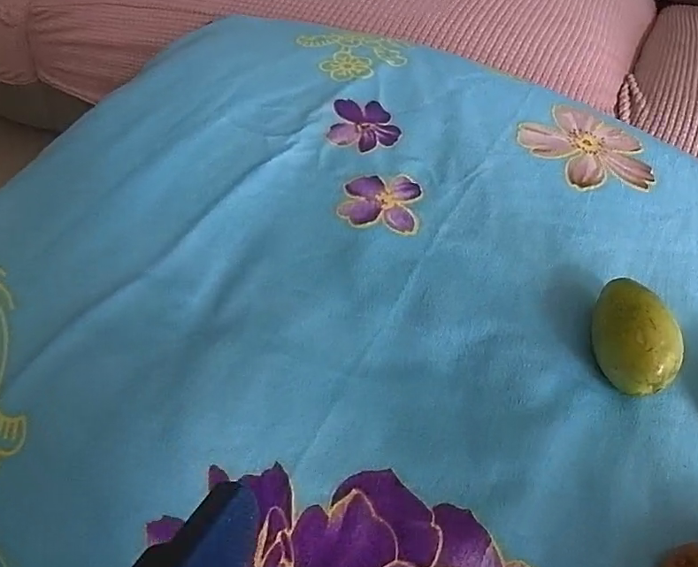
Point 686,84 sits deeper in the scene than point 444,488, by two hundred forty millimetres.
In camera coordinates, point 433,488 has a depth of one hundred seventy-five millimetres.
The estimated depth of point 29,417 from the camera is one hundred seventy-nine millimetres.
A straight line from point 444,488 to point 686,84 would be four hundred fifty-two millimetres long.
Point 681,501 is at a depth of one hundred seventy-one millimetres.
